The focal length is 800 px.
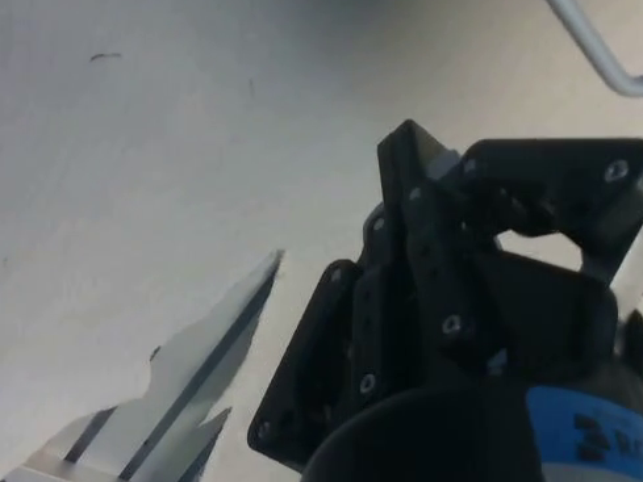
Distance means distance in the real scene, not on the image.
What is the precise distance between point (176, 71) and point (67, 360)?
0.614 feet

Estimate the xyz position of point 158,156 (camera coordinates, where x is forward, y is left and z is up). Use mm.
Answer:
(446, 91, 47)

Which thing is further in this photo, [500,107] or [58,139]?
[500,107]

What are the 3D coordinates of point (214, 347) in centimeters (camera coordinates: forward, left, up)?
(50.9, 6.8, -6.8)

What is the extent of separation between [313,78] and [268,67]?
26 mm

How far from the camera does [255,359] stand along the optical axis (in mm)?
516

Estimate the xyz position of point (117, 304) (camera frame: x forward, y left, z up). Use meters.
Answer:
(0.477, 0.122, -0.038)

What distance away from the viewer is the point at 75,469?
518 mm

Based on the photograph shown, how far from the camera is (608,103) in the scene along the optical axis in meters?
0.512

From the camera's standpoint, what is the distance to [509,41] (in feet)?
1.560

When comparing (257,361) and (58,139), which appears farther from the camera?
(257,361)

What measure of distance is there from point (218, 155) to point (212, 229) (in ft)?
0.150

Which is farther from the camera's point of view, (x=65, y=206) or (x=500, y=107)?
(x=500, y=107)

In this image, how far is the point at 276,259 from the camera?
0.494 metres

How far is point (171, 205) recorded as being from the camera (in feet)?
1.511

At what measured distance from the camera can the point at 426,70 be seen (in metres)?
0.468

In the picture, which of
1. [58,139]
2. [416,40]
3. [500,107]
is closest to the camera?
[58,139]

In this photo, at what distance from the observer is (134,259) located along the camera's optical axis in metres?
0.468

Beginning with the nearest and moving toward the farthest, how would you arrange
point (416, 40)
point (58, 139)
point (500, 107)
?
point (58, 139) → point (416, 40) → point (500, 107)

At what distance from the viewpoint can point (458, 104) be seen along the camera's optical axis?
483 mm

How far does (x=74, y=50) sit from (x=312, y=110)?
5.17 inches

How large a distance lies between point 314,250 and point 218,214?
0.066 m

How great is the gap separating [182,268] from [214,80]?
0.375ft
